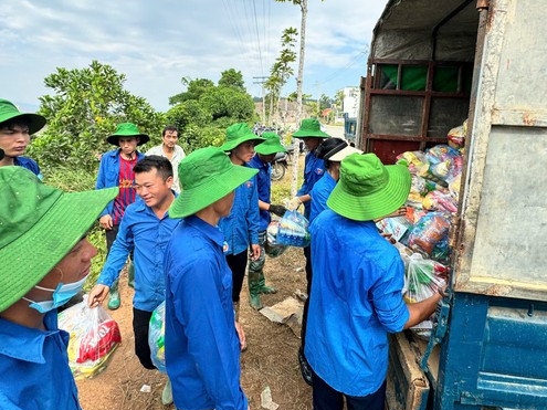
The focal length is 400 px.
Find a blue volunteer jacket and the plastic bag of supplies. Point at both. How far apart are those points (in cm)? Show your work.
Blue volunteer jacket: pixel (351, 304), depth ≈ 136.9 cm
Plastic bag of supplies: pixel (88, 338), depth ≈ 212.1 cm
Gap across the image ≈ 136.2 cm
Depth gap = 212.1 - 136.9 = 75.2 cm
Distance = √(gap across the image² + depth gap²) = √(136.2² + 75.2²) = 155.6 cm
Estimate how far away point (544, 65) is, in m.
1.179
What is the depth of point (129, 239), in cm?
193.4
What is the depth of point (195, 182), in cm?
138.3
